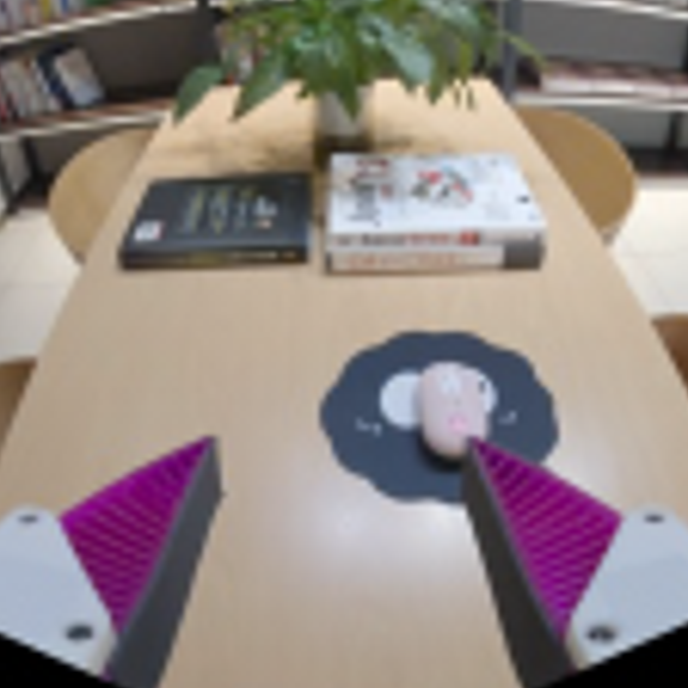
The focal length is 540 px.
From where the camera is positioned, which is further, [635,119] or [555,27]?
[635,119]

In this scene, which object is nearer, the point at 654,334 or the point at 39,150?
the point at 654,334

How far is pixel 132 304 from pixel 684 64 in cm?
275.1

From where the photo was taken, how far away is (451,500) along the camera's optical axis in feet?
1.440

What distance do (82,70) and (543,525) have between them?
2.410 m

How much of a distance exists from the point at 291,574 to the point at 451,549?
0.416 ft

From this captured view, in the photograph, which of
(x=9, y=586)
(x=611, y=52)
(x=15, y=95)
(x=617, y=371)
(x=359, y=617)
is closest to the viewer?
(x=9, y=586)

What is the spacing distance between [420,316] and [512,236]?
155mm

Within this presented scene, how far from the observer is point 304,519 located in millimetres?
435

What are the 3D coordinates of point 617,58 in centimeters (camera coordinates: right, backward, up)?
(131.2, -202.3, 127.1)

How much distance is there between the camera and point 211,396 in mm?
521

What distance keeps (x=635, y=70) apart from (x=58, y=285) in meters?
2.655

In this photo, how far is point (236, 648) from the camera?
0.356 m

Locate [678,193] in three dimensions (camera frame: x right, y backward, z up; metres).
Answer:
(1.610, -2.132, 0.636)

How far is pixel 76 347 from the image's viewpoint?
0.565m

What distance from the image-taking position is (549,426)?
0.480m

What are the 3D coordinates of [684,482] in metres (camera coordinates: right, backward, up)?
(0.318, -0.422, -0.148)

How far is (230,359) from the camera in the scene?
554mm

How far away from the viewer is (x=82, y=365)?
21.52 inches

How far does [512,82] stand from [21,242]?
7.137 ft

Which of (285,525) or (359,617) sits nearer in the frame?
(359,617)

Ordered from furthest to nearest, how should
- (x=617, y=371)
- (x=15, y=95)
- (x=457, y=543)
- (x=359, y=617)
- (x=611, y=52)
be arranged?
(x=611, y=52) → (x=15, y=95) → (x=617, y=371) → (x=457, y=543) → (x=359, y=617)

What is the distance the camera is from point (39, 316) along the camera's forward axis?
5.644 ft
